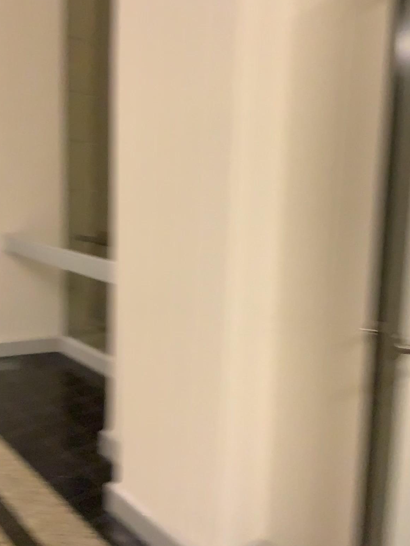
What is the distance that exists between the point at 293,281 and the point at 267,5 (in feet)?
2.97

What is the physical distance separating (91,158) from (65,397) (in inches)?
77.6

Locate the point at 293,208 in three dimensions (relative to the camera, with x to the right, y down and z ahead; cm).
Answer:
(30, -22, 190)

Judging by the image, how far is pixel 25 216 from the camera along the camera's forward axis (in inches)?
171

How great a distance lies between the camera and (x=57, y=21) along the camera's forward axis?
4.24 meters

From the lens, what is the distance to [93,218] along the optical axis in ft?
15.3

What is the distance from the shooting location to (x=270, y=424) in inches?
80.8

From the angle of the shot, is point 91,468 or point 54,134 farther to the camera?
point 54,134

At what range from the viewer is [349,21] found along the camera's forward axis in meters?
1.66

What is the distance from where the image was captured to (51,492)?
2631 millimetres

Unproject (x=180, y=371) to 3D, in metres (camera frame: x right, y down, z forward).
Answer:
(-0.09, 0.36, 2.08)

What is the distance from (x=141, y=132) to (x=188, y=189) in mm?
364

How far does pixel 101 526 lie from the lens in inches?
94.9

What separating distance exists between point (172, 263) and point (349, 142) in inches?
29.9

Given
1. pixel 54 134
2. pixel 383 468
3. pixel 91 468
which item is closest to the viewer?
pixel 383 468

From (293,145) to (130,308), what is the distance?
0.92 m

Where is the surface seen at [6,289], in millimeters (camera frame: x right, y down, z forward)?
(-1494, 126, 4308)

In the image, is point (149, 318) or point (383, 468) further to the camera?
point (149, 318)

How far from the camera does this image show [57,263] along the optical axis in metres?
3.66

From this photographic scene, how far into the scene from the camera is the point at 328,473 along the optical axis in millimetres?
1873

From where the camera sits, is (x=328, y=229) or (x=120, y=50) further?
(x=120, y=50)

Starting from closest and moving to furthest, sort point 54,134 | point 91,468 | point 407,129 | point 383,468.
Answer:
1. point 407,129
2. point 383,468
3. point 91,468
4. point 54,134

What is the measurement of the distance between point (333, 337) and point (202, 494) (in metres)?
0.76
